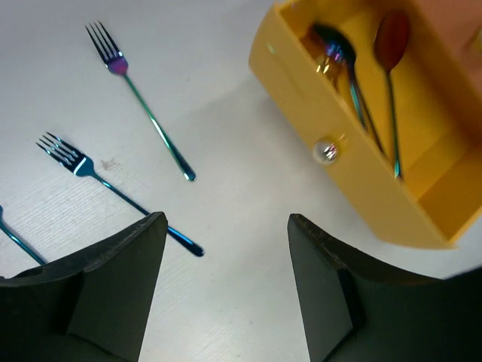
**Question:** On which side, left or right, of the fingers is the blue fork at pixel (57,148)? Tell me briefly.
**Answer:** The blue fork at pixel (57,148)? left.

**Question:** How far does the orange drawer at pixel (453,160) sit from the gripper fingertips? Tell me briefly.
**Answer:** 27.1 cm in a straight line.

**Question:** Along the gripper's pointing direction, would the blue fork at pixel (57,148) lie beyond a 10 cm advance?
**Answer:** yes

